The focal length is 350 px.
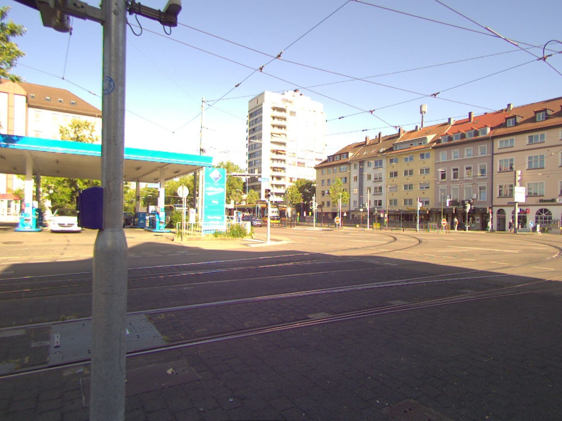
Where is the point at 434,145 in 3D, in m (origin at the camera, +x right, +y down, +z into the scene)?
(27.69, -11.42, 64.61)

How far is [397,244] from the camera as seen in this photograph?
1663 centimetres

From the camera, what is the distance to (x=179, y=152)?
22.7 m

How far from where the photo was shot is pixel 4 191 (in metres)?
43.3

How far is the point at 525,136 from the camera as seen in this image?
53342mm

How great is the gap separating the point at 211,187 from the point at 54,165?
50.6ft

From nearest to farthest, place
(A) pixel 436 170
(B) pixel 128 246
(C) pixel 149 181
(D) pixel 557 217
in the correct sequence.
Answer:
(B) pixel 128 246 < (C) pixel 149 181 < (D) pixel 557 217 < (A) pixel 436 170

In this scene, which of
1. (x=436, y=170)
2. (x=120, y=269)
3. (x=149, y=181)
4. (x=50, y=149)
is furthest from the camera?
(x=436, y=170)

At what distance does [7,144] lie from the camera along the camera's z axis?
17.6m

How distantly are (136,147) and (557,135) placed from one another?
5547cm

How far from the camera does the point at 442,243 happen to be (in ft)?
56.6

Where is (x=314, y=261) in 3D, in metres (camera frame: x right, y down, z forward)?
(0.92, 1.40, 9.81)

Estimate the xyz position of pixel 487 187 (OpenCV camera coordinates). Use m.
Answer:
(32.81, -3.53, 57.36)

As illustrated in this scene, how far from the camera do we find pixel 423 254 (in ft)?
40.8

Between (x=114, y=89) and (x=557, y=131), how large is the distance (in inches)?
2475

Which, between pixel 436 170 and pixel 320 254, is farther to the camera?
pixel 436 170

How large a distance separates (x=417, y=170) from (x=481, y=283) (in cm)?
6481

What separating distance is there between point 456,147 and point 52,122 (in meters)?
67.0

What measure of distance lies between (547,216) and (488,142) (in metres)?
13.8

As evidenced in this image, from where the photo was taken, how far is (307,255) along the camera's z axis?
11.5 metres

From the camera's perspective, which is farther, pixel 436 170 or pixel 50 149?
pixel 436 170

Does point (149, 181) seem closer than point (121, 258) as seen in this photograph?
No

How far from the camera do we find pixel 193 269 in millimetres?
8228
